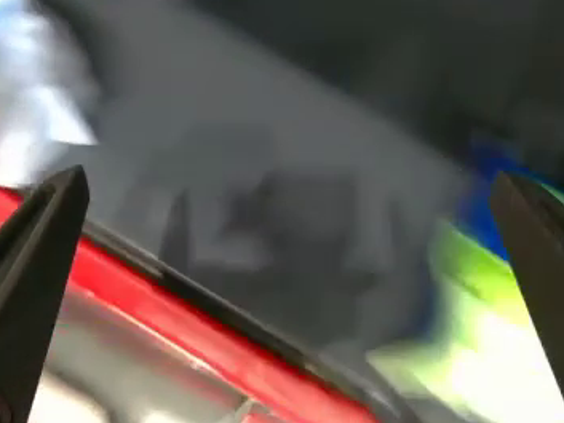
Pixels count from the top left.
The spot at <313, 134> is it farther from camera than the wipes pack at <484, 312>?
Yes
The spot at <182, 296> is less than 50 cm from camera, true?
Yes
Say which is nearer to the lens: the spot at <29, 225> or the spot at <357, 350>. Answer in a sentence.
Between the spot at <29, 225> and the spot at <357, 350>, the one more in the foreground is the spot at <29, 225>.
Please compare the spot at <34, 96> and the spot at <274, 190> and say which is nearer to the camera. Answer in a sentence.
When the spot at <34, 96> and the spot at <274, 190> are compared by distance to the camera, the closer is the spot at <34, 96>.
